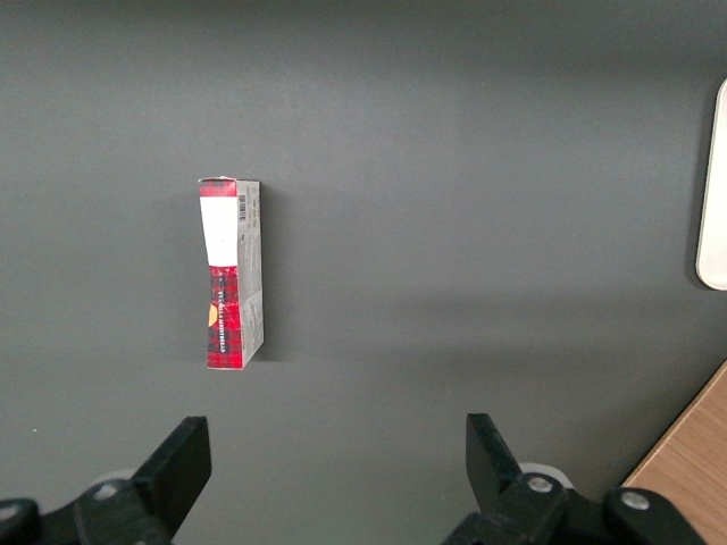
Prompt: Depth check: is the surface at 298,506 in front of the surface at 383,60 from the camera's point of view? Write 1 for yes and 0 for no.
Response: 0

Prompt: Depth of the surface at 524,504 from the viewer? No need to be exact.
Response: 9 centimeters

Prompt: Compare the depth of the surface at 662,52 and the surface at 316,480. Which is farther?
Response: the surface at 316,480

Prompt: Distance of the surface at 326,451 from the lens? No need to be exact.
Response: 59 centimeters

